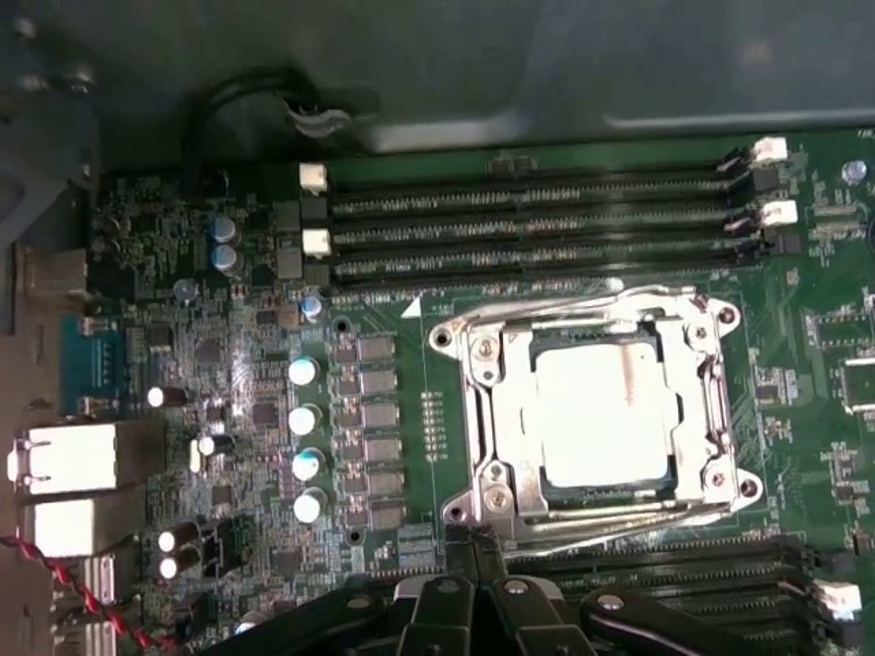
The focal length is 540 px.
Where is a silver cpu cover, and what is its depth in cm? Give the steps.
Pixel: (596, 409)
Opposite edges: (468, 435), (726, 405)
Span in the image = √((726 − 468)² + (435 − 405)²) = 260 px
Physical span ≈ 8.2 cm
Distance = focal length × physical span / span in the image = 540 × 8.2 / 260 = 17.0 cm
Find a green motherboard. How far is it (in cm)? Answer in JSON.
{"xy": [198, 328], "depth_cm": 17.4}
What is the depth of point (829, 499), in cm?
17.3
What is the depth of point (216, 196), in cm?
17.8
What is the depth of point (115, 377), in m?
0.168
